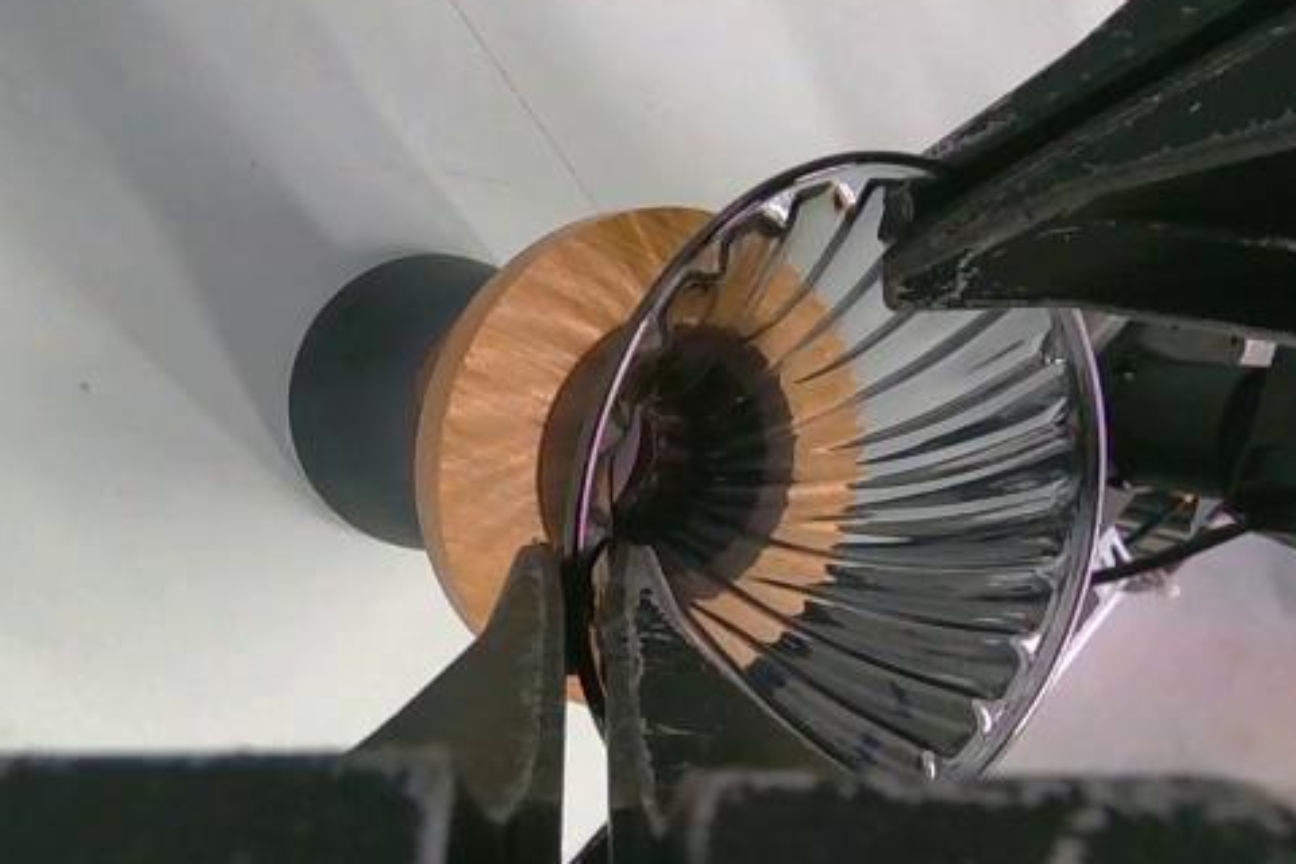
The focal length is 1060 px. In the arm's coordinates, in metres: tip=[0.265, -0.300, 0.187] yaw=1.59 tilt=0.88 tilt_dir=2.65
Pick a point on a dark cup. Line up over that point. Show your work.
Dark cup: pixel (368, 398)
Where the gripper would land: (473, 517)
Gap right in the picture ~ 0.016 m, after correcting for the viewing angle (in raw pixels, the point is left of the landing spot)
Gap up in the picture ~ 0.011 m
Picture right, in the arm's axes = (cos(yaw), sin(yaw)) = (cos(1.59), sin(1.59)) = (-0.019, 1.000)
Picture up, in the arm's axes = (-sin(yaw), cos(yaw)) = (-1.000, -0.019)
Move = gap right * picture right + gap up * picture up = 0.016 * (-0.019, 1.000) + 0.011 * (-1.000, -0.019) = (-0.011, 0.016) m
Goal = tip + move = (0.265, -0.300) + (-0.011, 0.016) = (0.254, -0.284) m
Distance to move = sqrt((-0.011)**2 + 0.016**2) = 0.019 m
Lined up already (within 0.02 m)? 0.019 < 0.02, so yes
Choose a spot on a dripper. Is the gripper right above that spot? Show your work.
Dripper: pixel (922, 465)
Where the gripper would land: (473, 517)
Gap right in the picture ~ 0.082 m
Gap up in the picture ~ 0.005 m
Picture right, in the arm's axes = (cos(yaw), sin(yaw)) = (cos(1.59), sin(1.59)) = (-0.019, 1.000)
Picture up, in the arm's axes = (-sin(yaw), cos(yaw)) = (-1.000, -0.019)
Move = gap right * picture right + gap up * picture up = 0.082 * (-0.019, 1.000) + 0.005 * (-1.000, -0.019) = (-0.007, 0.082) m
Goal = tip + move = (0.265, -0.300) + (-0.007, 0.082) = (0.258, -0.218) m
Distance to move = sqrt((-0.007)**2 + 0.082**2) = 0.082 m
Lined up (within 0.02 m)? 0.082 >= 0.02, so no
